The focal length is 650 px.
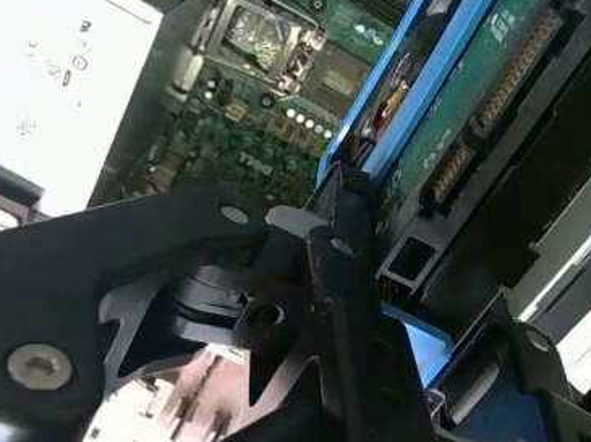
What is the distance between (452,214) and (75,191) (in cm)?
27.1

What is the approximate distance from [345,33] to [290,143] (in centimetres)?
8.7

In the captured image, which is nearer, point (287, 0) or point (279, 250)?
point (279, 250)

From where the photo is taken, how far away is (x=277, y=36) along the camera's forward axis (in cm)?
43.7

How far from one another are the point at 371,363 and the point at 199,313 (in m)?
0.041

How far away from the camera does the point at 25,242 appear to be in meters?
0.085

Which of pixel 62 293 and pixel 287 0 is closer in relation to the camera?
pixel 62 293

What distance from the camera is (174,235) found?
0.101 meters

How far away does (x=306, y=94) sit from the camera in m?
0.454

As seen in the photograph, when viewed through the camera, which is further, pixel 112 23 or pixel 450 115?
pixel 112 23

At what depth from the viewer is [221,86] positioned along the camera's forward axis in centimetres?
45.9

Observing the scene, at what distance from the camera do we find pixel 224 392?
60.8cm

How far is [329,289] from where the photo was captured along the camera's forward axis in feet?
0.328

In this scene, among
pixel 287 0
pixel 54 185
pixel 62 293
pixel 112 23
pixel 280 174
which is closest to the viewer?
pixel 62 293

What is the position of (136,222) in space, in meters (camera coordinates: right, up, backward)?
(-0.023, 0.000, -0.099)

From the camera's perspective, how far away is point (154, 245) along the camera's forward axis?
0.096 m

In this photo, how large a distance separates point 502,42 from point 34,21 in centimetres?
25.6

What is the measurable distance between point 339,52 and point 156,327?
0.355 metres

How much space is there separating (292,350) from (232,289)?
0.017 metres

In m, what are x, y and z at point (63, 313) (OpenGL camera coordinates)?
(-0.027, -0.011, -0.077)

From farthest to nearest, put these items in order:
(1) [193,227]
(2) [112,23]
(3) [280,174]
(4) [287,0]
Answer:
(3) [280,174], (4) [287,0], (2) [112,23], (1) [193,227]

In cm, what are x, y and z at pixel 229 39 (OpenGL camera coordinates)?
(-4.2, 11.8, -43.8)

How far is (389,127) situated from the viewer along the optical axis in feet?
0.508
